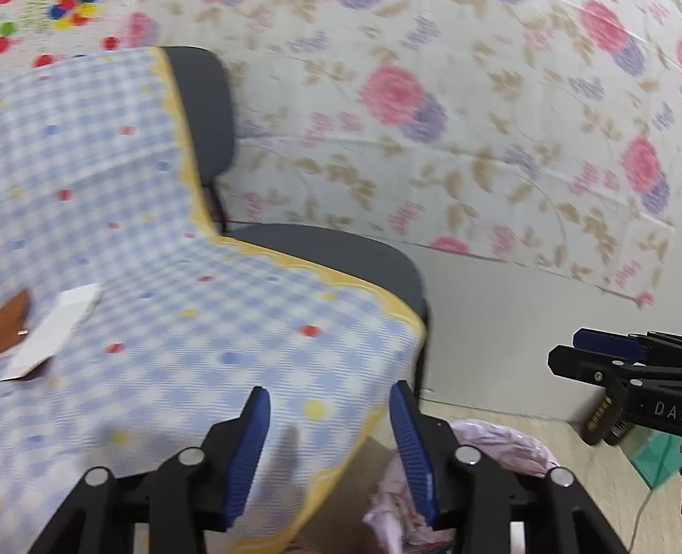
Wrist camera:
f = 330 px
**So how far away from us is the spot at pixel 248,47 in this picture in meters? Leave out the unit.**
0.515

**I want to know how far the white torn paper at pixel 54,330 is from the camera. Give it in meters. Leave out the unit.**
0.242

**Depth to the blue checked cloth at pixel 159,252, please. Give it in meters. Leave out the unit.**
0.435

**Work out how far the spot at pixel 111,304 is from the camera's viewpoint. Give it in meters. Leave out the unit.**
0.307

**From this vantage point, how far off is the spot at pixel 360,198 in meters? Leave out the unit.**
0.608

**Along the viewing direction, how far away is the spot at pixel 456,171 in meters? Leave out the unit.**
0.536

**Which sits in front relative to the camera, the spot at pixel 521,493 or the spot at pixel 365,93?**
spot at pixel 521,493

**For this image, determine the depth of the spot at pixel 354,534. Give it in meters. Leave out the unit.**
0.486

